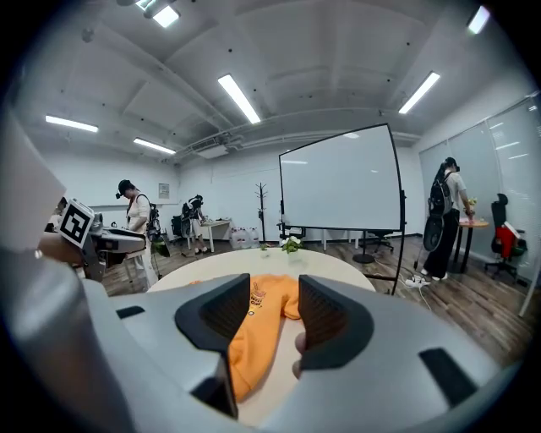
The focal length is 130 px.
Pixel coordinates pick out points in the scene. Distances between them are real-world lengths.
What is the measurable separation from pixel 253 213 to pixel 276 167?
143.2 cm

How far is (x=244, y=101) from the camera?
1606 millimetres

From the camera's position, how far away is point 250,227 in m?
3.581

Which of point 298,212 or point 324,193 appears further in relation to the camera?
point 298,212

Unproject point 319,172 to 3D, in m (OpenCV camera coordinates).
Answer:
(0.433, -0.398, 1.173)

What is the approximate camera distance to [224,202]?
12.514 feet

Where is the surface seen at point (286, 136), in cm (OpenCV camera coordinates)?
(27.0, -183.3, 274.2)

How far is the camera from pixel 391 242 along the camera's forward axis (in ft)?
7.819

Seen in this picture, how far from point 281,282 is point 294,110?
392.2cm

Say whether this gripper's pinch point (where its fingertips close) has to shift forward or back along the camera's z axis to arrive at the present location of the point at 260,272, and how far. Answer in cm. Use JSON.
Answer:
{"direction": "forward", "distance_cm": 50.2}

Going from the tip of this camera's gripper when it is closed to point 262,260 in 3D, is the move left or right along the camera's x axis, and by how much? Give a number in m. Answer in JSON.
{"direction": "left", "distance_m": 0.075}

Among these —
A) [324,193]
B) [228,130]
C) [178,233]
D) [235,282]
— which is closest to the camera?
[235,282]

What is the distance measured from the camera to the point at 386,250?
2112 millimetres

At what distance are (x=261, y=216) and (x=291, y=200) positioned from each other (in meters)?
2.033

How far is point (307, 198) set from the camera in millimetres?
1297

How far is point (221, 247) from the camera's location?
11.060 ft

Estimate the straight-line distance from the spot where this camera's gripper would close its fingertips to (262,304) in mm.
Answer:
357

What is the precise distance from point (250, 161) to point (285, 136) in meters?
1.300

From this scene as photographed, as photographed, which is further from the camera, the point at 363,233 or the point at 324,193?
the point at 363,233

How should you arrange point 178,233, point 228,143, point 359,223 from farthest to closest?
point 178,233
point 228,143
point 359,223

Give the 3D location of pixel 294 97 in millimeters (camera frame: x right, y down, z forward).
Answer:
(456, -2788, 2404)

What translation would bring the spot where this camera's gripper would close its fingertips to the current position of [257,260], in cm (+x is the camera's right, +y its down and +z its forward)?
(-10.6, 24.1, 65.1)

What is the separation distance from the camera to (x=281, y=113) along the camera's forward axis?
297.9 cm

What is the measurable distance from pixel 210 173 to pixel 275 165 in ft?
7.572

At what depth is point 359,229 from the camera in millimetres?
976

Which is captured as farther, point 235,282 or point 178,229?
point 178,229

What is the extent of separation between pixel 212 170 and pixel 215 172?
16.3cm
